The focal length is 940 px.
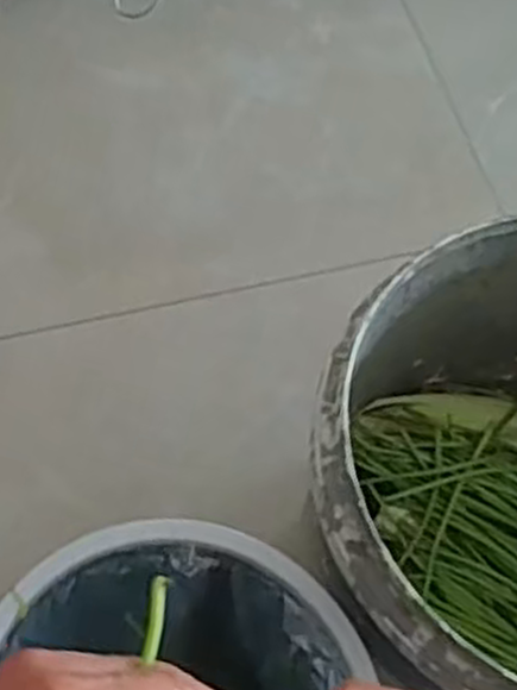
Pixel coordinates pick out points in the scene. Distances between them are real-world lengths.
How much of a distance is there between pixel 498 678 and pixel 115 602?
263mm

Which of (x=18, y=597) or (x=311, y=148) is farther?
(x=311, y=148)

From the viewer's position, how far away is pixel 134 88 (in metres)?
1.048

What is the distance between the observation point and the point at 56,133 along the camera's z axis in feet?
3.415

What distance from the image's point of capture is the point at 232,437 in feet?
2.842

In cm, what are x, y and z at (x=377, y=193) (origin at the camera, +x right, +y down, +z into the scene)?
(12.6, -16.4, 103.7)

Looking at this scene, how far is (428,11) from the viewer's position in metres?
1.133

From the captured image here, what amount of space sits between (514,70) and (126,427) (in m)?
0.625

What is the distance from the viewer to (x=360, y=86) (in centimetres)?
109.5

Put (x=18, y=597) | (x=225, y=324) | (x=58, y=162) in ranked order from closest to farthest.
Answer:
(x=18, y=597) → (x=225, y=324) → (x=58, y=162)

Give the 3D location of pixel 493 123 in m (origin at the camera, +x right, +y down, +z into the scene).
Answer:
(0.259, -0.248, 1.085)

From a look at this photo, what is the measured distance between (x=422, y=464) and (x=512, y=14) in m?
0.674

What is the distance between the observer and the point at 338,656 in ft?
1.887

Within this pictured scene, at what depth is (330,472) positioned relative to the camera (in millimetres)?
546

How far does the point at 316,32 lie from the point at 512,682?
32.18 inches

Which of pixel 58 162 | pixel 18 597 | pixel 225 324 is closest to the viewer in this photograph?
pixel 18 597

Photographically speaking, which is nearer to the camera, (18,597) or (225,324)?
(18,597)

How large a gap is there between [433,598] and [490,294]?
0.216 metres

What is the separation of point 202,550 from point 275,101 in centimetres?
61.9

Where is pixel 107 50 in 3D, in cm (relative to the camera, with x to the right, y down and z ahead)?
(-17.1, -33.4, 104.9)

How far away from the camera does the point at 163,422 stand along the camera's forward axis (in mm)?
863

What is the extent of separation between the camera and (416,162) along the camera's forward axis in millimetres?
1059
